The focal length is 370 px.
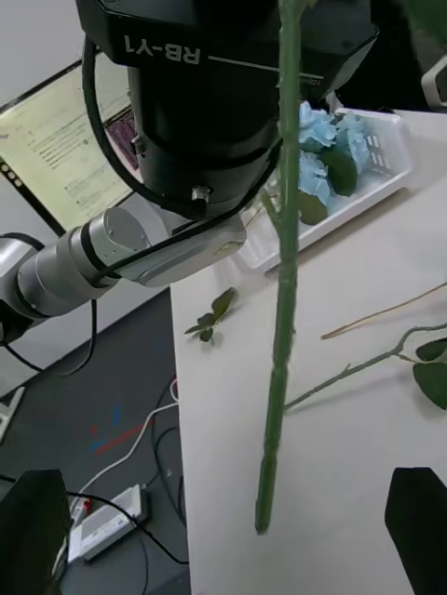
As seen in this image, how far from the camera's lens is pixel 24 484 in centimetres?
9.3

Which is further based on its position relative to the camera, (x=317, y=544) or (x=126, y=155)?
(x=126, y=155)

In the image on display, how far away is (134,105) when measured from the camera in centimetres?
18.7

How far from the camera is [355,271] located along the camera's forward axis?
0.571 metres

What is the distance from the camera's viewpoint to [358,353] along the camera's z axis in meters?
0.454

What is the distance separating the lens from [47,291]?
14.49 inches

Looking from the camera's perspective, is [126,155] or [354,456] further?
[126,155]

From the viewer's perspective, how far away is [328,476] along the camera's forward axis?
1.204ft

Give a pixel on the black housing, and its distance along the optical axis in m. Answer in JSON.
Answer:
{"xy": [164, 50], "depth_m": 0.142}

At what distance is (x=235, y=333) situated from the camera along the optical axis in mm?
631

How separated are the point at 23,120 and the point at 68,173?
0.295m

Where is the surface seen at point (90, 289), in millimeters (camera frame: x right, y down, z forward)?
(-128, -9, 365)

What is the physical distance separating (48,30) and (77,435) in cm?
218.6

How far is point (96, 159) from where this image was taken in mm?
1884

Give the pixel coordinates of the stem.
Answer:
(278, 307)

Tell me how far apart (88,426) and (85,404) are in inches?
8.96

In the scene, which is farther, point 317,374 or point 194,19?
point 317,374

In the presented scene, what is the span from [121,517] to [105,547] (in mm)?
147

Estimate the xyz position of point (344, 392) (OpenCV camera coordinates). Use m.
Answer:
(0.146, 0.110, 0.426)
